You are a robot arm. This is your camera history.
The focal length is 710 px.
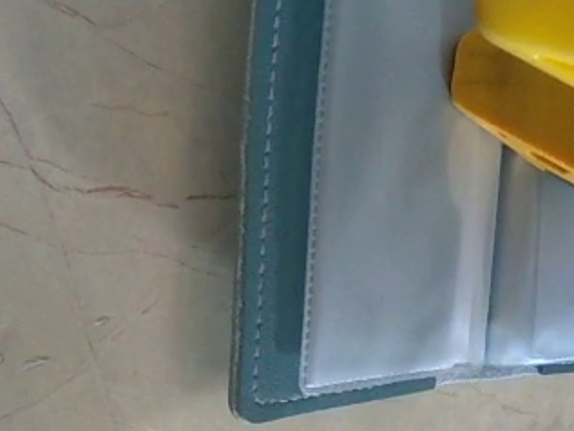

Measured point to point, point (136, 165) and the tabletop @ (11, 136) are 2.0cm apart.
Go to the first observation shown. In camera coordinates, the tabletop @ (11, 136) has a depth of 11.6cm.
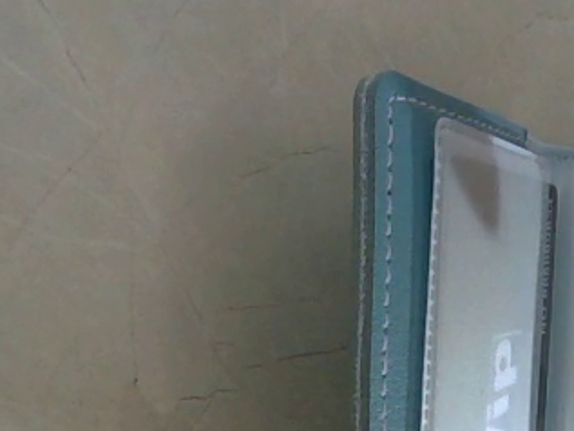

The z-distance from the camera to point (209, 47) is 11.6cm.
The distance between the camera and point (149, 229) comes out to 10.9cm.
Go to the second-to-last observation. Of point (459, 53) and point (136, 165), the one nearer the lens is point (136, 165).
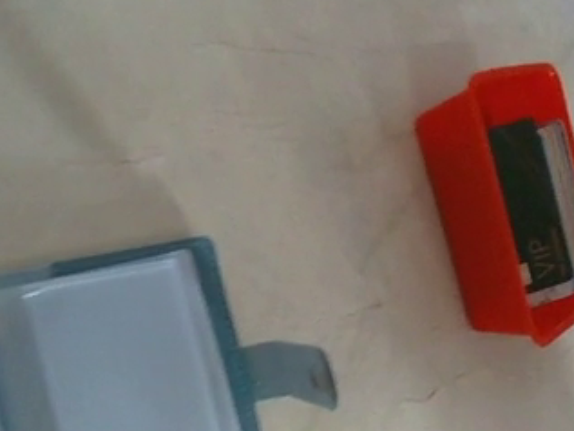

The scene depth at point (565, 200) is 36.8cm.
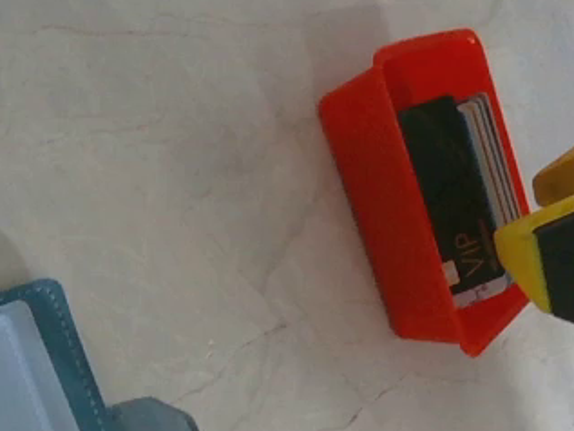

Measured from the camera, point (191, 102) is 26.2cm away.
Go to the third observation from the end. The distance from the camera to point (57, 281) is 10.1cm.
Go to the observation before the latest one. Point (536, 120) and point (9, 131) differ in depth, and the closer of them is point (9, 131).
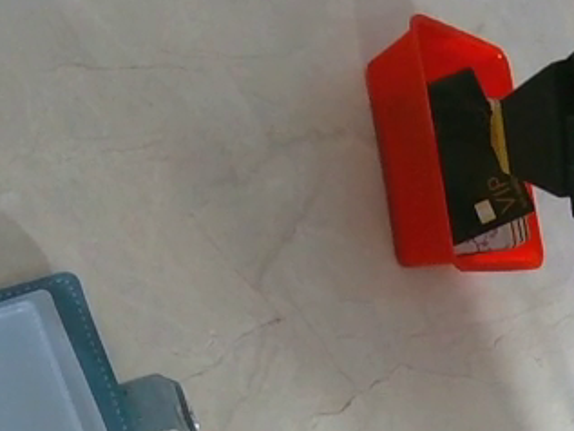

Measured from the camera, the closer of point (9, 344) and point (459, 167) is point (9, 344).
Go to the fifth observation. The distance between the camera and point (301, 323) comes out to 31.4cm.
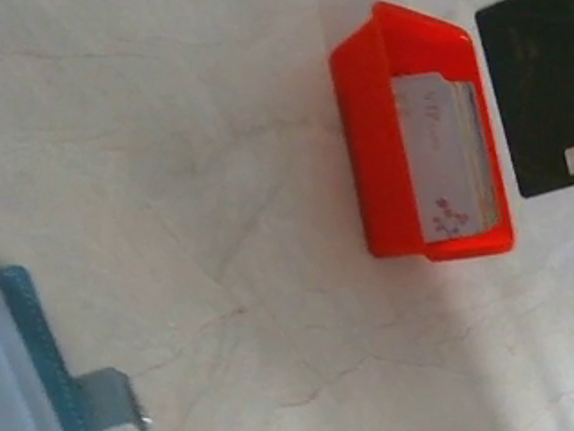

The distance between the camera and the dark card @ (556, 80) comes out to 29.9cm.
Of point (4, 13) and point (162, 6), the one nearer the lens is point (4, 13).
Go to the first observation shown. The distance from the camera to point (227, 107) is 13.5cm.
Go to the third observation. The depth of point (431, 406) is 32.4cm.
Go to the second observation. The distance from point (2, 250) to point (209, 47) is 4.3cm.
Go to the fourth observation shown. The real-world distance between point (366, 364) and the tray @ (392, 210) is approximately 6.7cm.
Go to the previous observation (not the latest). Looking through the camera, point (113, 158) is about 27.2cm away.
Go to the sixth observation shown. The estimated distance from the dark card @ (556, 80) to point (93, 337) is 21.3cm.
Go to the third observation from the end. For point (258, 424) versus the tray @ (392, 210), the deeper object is the tray @ (392, 210).
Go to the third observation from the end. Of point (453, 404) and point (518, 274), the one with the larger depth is point (453, 404).
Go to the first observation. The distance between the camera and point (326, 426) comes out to 15.1cm.
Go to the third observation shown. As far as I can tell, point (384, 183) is 33.1cm from the camera.
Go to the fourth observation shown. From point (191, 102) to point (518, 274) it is 13.6cm.
